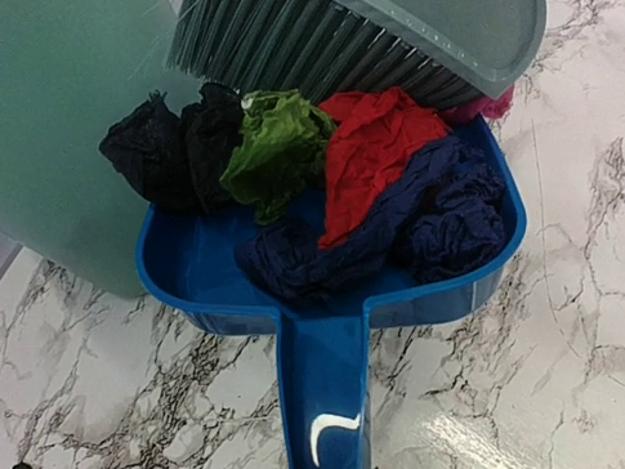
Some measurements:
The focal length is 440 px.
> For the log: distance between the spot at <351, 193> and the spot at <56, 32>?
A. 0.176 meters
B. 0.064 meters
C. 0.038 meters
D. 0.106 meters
A. 0.176 meters
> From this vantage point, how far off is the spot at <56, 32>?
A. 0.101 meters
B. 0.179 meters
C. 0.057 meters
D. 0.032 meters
B. 0.179 meters
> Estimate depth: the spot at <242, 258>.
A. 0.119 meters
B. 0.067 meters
A. 0.119 meters
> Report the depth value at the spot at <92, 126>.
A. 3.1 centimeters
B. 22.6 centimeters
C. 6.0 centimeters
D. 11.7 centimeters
B. 22.6 centimeters
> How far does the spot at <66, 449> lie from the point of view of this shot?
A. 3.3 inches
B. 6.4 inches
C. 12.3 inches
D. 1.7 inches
C. 12.3 inches
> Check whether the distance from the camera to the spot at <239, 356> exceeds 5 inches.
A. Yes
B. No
A. Yes
